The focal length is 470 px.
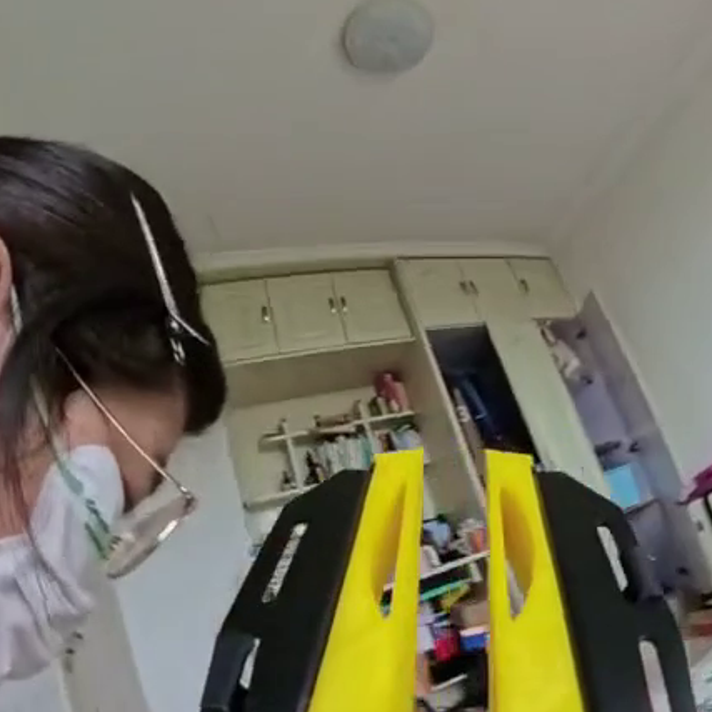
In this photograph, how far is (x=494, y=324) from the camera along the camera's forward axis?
555.1 centimetres

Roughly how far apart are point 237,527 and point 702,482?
15.879 feet

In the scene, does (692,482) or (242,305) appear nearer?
(692,482)

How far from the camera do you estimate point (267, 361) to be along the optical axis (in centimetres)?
501.3

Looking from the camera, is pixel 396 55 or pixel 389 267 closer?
pixel 396 55

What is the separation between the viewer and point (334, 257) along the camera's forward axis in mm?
5527

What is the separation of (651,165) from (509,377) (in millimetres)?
3058

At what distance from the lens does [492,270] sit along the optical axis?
5991 mm

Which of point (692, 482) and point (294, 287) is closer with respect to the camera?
point (692, 482)

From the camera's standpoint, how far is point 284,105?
395.2 cm

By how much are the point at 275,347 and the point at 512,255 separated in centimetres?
338.3

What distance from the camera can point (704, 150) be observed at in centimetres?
403.3

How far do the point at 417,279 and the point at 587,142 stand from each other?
8.344 feet

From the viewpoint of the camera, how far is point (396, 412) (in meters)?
5.616

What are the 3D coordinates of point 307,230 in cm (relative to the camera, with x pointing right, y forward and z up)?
(-55.7, 535.6, 139.5)

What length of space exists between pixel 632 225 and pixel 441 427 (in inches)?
131.51

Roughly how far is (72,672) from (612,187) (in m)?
7.447

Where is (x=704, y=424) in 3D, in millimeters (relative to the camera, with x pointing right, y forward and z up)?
(3675, 4128, -572)

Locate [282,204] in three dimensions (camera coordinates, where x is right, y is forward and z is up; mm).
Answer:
(-779, 4927, 1572)

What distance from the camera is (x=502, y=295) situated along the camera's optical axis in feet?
19.099

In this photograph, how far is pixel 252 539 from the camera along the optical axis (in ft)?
15.252
